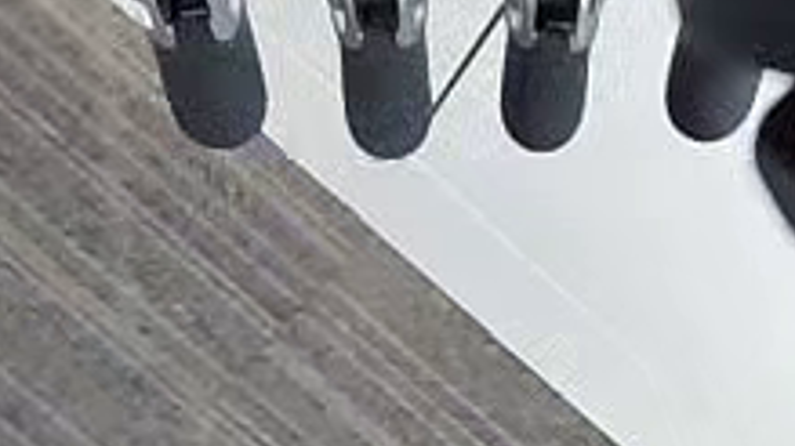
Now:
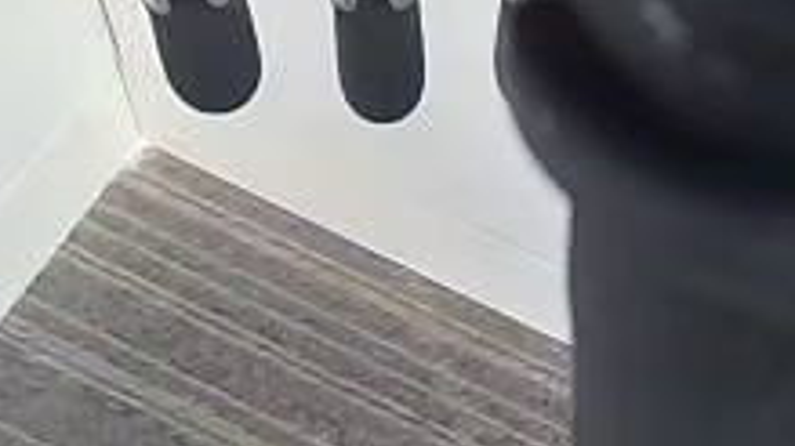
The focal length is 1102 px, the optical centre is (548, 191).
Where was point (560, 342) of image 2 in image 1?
hidden
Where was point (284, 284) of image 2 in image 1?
out of view
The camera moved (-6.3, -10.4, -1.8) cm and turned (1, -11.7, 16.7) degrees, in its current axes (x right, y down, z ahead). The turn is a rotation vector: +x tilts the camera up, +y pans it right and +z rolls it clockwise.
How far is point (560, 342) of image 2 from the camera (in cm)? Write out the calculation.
Same point in image 1: hidden, so can't triangulate
Depth ≈ 75.3 cm
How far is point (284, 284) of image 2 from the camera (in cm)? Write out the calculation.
Same point in image 1: out of view, so can't triangulate
Depth ≈ 75.8 cm
